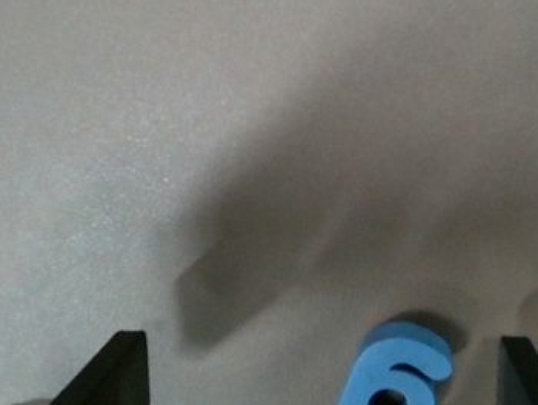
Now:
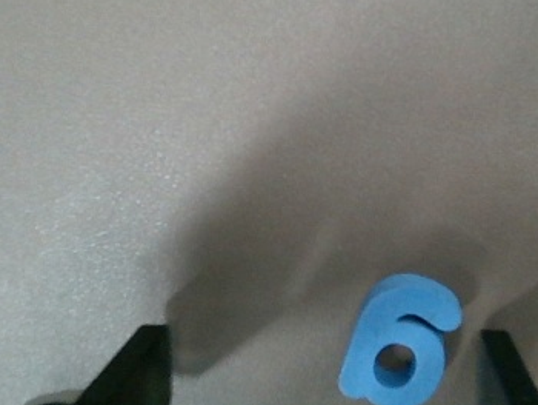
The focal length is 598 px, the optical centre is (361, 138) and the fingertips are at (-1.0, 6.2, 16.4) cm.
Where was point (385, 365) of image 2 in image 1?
out of view
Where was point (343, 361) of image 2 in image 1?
[340, 399]
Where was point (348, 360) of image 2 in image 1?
[343, 400]
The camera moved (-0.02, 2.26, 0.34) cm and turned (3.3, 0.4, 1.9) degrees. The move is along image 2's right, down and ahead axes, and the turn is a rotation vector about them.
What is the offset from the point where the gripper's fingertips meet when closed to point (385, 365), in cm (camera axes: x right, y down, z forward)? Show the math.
Match in image 1: out of view, so can't triangulate
Depth by eye ≈ 14.7 cm
Right of the camera = (x - centre x) * depth / focal length = (385 - 361) * 14.7 / 598 = 0.6 cm
Down from the camera = (y - centre y) * depth / focal length = (365 - 138) * 14.7 / 598 = 5.6 cm
From the fingertips = (right, down, depth) - fingertips = (0.6, 5.6, 14.7) - (-1.0, 6.2, 16.4) = (1.6, -0.6, -1.7) cm
If I closed now, would that point be between the fingertips? yes
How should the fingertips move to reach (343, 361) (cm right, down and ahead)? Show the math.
Match in image 1: (340, 399)
Lens distortion: small
Without the rotation = (340, 399) rotated by (-3.3, -0.4, -1.9) degrees = (345, 442)
Parallax in y = 442 - 361 = 81 px
Pixels from centre = 442 - 138 = 304 px
Depth = (focal length * move down - pixels from centre * move ahead) / parallax = (598 * 2.26 - 304 * 0.34) / 81 = (1351.48 - 103.36) / 81 = 1248.12 / 81 = 15.4 cm
Right of the camera = (x - centre x) * depth / focal length = (343 - 361) * 15.4 / 598 = -0.5 cm
Down from the camera = (y - centre y) * depth / focal length = (361 - 138) * 15.4 / 598 = 5.7 cm
From the fingertips = (right, down, depth) - fingertips = (-0.5, 5.7, 15.4) - (-1.0, 6.2, 16.4) = (0.5, -0.5, -1.0) cm
If I closed now, would that point be between the fingertips? yes
